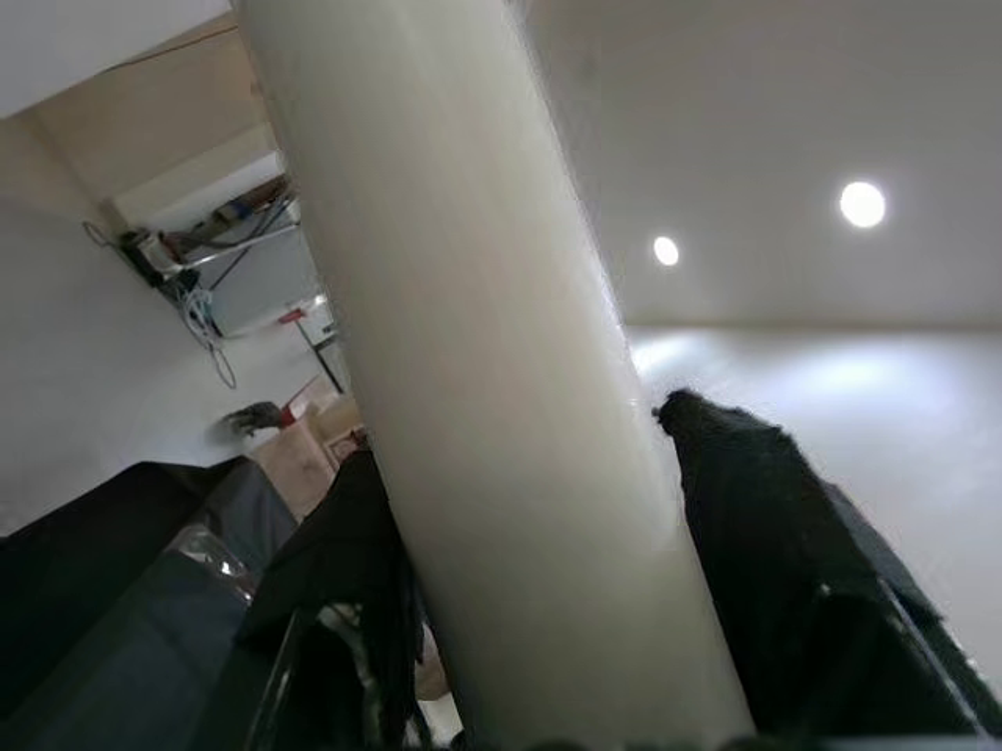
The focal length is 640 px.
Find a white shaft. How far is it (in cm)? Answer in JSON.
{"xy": [534, 499], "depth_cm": 6.2}
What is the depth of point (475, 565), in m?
0.06
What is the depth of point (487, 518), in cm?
6.3
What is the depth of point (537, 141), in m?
0.07
